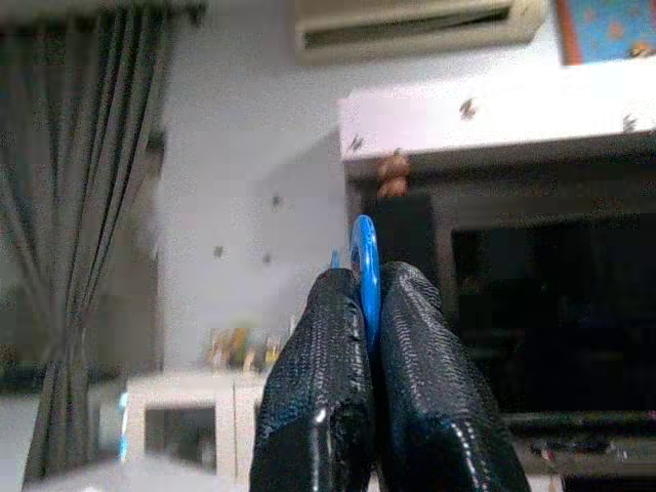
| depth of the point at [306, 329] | 6.9cm |
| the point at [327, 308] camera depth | 7.2cm |
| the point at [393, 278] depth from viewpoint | 8.2cm |
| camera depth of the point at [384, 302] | 7.8cm |
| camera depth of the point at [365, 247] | 8.7cm |
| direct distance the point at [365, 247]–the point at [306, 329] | 2.5cm |
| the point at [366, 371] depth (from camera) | 6.3cm |
